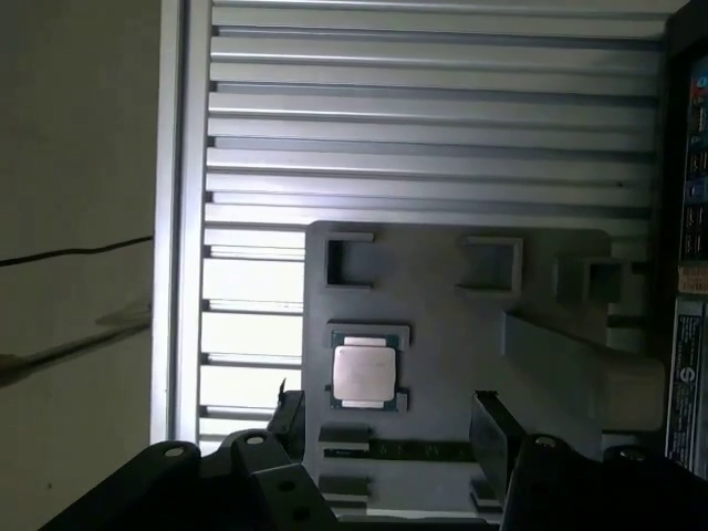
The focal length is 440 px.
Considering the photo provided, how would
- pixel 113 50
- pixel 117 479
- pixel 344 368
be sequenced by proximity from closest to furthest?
pixel 117 479 → pixel 344 368 → pixel 113 50

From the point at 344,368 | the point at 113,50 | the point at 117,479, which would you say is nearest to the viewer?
the point at 117,479

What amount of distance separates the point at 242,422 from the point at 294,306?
0.309 feet

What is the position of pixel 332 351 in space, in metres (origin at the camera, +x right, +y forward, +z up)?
(-0.016, 0.306, -0.056)

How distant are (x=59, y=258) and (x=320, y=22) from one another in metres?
1.177

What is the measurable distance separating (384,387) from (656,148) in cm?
25.6

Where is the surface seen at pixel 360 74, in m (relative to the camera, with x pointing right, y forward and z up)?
(0.004, 0.313, 0.141)

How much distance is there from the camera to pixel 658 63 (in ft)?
1.007

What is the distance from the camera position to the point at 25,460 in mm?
1205

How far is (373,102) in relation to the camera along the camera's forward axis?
0.313 metres

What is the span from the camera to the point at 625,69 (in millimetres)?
309

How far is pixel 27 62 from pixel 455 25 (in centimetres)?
133.8

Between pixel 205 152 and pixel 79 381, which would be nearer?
pixel 205 152

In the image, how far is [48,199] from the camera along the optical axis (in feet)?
3.850

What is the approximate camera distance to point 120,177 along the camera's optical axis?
3.839 ft

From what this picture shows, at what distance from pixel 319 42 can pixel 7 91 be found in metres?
1.289

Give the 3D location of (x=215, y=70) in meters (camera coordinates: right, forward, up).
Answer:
(-0.101, 0.314, 0.145)

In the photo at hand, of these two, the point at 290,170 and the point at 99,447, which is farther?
the point at 99,447

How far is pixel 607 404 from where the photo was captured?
17.3 centimetres

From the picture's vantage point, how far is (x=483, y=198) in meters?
0.314

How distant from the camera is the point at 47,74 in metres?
1.165

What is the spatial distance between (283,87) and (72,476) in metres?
1.351
